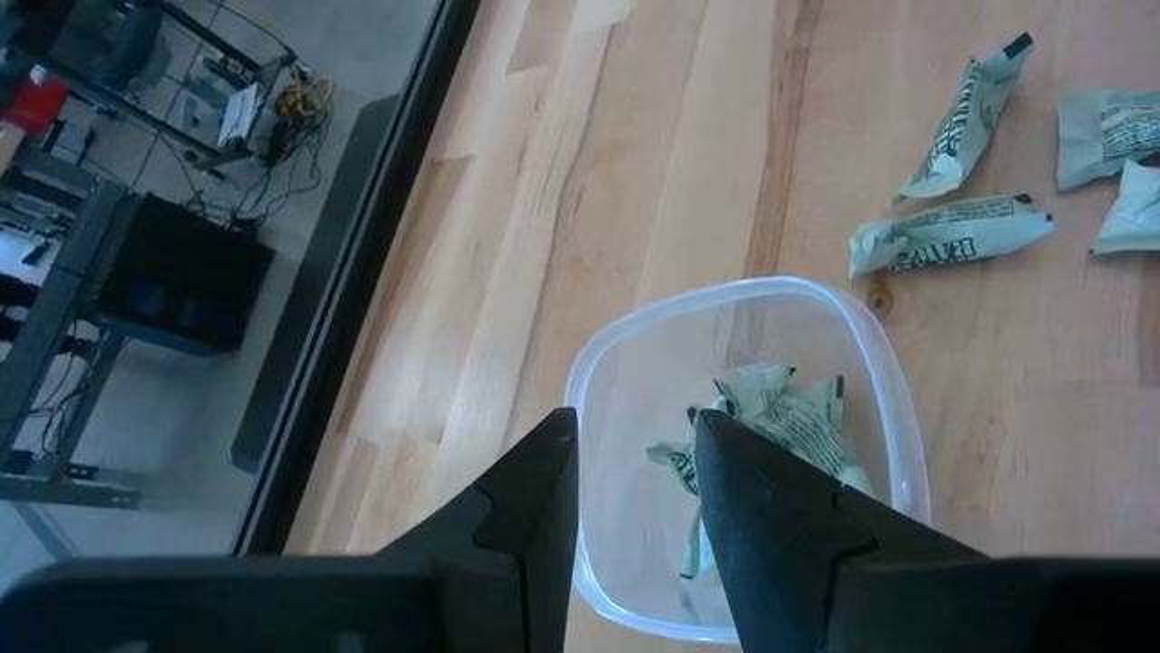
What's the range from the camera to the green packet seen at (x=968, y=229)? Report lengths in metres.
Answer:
Depth: 0.167 metres.
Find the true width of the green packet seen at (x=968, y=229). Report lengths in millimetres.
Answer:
It measures about 17 millimetres.
